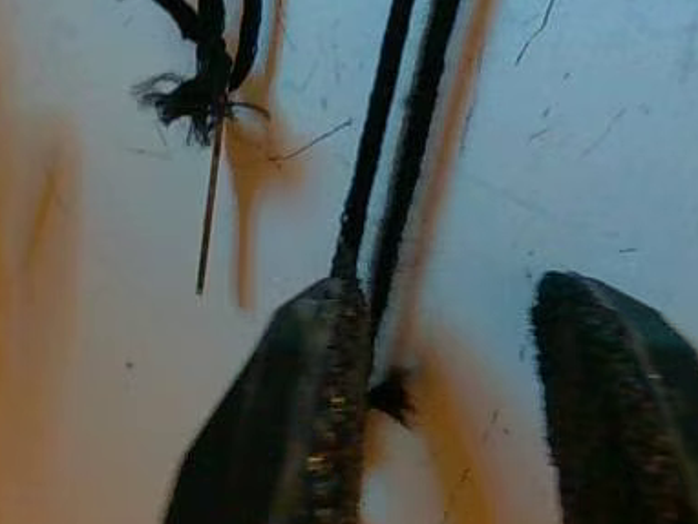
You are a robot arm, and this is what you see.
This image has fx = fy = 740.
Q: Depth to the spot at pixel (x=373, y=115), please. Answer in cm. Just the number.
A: 12.7
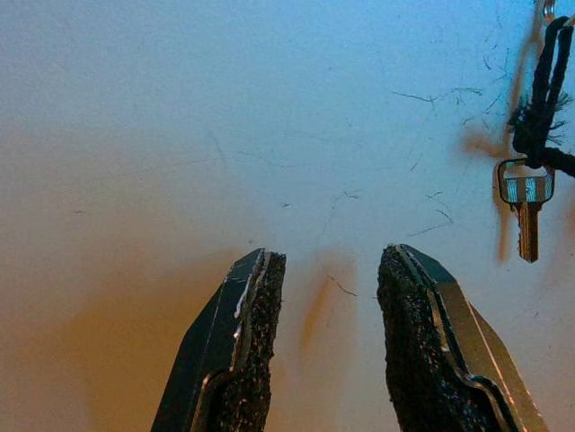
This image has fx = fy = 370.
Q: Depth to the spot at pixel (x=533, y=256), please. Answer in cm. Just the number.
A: 14.4
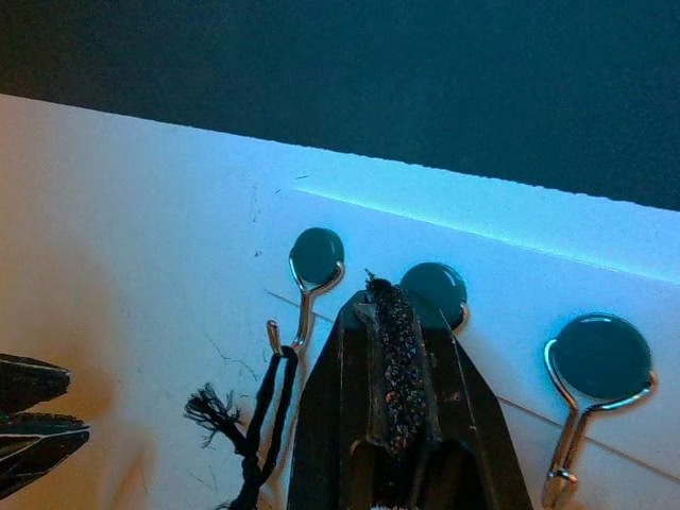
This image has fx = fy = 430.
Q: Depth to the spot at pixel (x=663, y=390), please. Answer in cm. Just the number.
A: 9.8
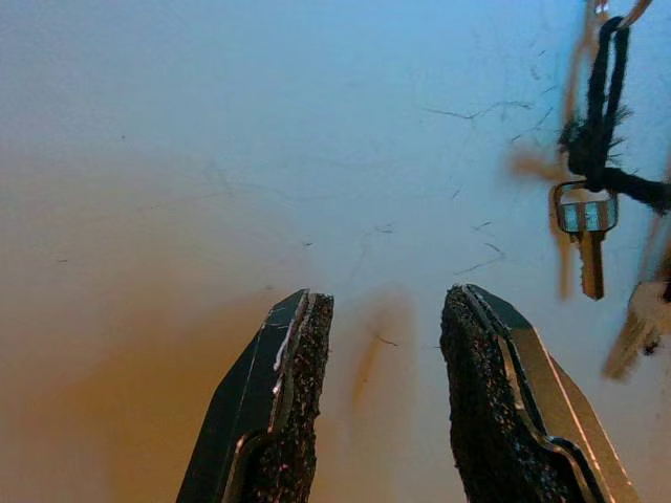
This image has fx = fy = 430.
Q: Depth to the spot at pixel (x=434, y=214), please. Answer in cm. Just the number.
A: 13.2
